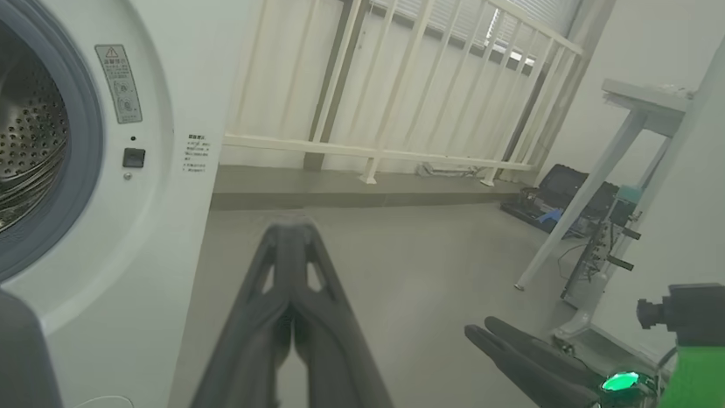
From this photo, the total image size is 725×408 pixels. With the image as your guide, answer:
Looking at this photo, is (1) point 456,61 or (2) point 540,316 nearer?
(2) point 540,316

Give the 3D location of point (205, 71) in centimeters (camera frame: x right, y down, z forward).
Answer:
(-16.3, -13.8, 42.7)

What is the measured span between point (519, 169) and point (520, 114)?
33.9 centimetres

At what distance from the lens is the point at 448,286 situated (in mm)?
1434

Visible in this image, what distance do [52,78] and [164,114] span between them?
0.362 ft

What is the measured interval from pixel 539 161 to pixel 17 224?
2.581 metres

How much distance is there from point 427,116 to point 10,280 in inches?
65.74

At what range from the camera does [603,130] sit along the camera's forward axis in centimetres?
239.2

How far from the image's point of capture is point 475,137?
2.159 m

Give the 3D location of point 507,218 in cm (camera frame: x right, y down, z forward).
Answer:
(69.4, 6.2, 223.8)

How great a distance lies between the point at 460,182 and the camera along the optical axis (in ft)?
7.310

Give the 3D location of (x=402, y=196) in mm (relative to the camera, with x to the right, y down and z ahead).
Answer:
(165, -35, 1875)

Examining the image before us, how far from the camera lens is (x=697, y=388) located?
22.1 centimetres

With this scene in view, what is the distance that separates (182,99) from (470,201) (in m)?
1.921

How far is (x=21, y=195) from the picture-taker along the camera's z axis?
1.299 ft

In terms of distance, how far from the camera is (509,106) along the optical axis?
7.214 feet

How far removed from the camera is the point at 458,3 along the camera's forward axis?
1605 mm

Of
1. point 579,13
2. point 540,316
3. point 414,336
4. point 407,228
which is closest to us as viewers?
point 414,336

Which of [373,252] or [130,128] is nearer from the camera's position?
[130,128]

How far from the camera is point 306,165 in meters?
1.832

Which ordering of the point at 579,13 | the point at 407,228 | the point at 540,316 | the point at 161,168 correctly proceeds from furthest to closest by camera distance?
1. the point at 579,13
2. the point at 407,228
3. the point at 540,316
4. the point at 161,168

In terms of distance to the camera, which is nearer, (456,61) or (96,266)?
(96,266)

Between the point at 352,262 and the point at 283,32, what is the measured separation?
0.797m
